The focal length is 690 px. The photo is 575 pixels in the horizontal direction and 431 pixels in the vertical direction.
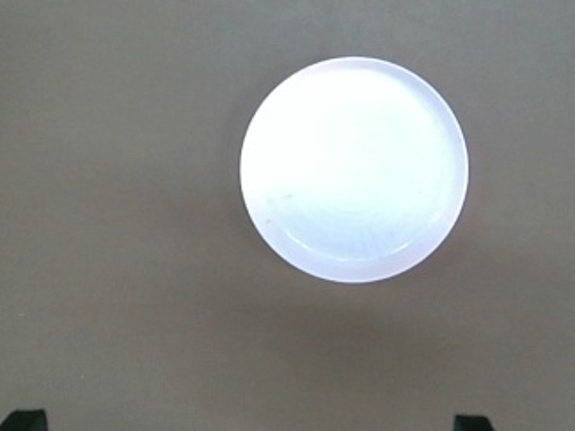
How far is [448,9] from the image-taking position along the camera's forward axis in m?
0.544

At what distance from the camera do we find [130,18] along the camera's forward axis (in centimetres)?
57.3

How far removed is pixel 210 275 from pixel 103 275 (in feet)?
0.317

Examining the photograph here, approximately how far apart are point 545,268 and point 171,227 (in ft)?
1.056

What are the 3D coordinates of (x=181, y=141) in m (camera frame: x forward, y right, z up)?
(0.588, -0.090, 0.064)

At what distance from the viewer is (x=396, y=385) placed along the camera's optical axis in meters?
0.609

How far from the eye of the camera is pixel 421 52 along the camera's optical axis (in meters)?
0.553

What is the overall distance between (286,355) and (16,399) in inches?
10.16

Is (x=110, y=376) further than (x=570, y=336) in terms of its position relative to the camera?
Yes

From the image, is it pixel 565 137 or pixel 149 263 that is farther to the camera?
pixel 149 263

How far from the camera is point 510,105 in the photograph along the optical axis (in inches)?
21.78

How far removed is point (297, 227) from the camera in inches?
23.10

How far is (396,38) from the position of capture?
1.813ft

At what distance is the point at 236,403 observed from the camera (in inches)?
24.72

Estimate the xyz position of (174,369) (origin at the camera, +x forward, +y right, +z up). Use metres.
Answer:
(0.628, -0.101, -0.139)

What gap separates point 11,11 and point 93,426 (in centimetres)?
38.0

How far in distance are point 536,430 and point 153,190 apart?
0.394m

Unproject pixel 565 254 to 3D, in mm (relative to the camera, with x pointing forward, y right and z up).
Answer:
(572, 233, -33)

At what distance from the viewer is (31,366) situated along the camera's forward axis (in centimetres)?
64.3

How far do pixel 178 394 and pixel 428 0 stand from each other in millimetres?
407

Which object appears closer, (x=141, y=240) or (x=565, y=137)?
(x=565, y=137)
